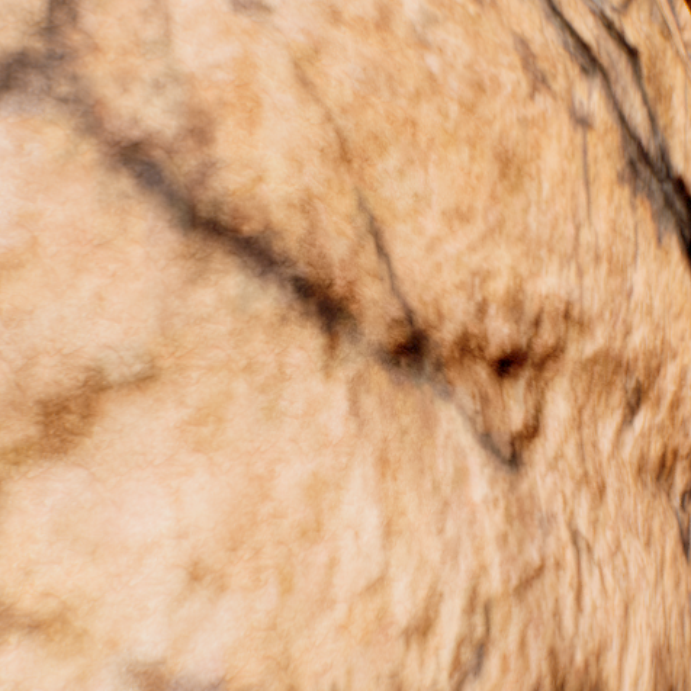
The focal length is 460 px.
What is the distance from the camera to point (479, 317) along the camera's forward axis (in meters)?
3.26

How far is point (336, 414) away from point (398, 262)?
3.45 ft

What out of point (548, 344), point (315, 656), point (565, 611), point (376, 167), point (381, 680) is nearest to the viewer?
point (315, 656)

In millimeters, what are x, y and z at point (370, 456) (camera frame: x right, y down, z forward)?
(138, 569, 2340)

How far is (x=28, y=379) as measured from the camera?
1774 mm

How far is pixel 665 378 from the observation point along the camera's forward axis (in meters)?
5.55

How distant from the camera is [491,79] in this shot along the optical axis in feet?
11.2

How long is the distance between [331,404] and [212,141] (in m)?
1.31

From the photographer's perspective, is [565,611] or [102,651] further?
[565,611]

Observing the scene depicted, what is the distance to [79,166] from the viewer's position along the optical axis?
1977 millimetres

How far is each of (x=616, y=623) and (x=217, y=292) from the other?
4324 millimetres

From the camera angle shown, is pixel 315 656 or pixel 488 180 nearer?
pixel 315 656

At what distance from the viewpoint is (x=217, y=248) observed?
2109 mm

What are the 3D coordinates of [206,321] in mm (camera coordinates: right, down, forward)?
(-573, -96, 2031)

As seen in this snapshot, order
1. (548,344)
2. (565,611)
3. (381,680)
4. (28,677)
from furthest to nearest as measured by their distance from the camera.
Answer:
(548,344) > (565,611) > (381,680) > (28,677)

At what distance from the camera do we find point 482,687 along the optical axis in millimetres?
2544

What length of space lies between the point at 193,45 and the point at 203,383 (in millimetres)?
1558

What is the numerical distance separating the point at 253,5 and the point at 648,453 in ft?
18.9

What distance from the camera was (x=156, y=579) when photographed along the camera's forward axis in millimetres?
1775

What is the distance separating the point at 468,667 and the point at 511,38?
14.7 ft

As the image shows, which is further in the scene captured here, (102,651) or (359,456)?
(359,456)

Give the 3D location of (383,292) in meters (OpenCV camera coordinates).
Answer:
(0.23, -0.29, 2.63)

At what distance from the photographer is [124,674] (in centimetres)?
168
